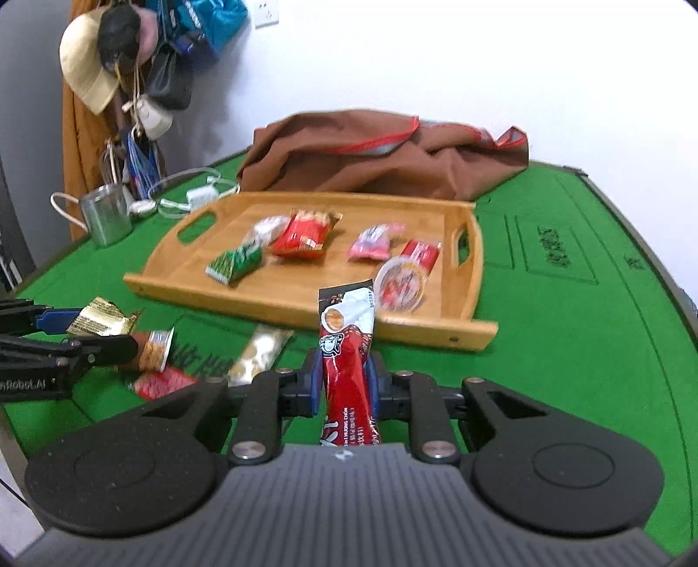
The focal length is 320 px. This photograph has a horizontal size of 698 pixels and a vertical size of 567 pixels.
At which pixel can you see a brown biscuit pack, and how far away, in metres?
[155,349], 0.245 metres

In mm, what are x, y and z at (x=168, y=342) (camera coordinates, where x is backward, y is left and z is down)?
(-256, 156, 58)

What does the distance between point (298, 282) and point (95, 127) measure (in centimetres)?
98.3

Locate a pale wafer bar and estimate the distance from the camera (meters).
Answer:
(259,356), 0.232 meters

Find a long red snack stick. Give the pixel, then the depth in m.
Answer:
(346, 349), 0.149 m

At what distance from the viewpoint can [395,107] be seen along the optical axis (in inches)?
31.63

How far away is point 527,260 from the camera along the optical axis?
34.4 centimetres

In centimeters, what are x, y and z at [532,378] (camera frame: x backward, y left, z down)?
(-21.2, -14.5, 7.8)

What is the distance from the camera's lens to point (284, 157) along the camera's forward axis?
447 mm

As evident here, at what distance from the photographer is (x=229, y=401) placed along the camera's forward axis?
0.279 feet

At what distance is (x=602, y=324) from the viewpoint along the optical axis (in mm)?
245

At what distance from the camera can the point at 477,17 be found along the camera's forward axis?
57.7cm

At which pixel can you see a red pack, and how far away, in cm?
(159, 385), 21.6 cm

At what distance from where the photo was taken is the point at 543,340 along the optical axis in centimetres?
24.1

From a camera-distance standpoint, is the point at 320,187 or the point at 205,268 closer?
the point at 205,268

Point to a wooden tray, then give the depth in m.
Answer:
(305, 314), 0.258 m

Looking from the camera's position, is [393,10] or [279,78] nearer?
[393,10]

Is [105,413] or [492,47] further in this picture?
[492,47]

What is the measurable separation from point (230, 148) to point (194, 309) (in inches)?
37.20

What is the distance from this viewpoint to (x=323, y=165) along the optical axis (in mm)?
465

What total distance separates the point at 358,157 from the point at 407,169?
0.240 feet

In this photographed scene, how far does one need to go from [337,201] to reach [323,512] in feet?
1.474

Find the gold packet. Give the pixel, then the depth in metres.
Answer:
(98, 320), 0.184 metres
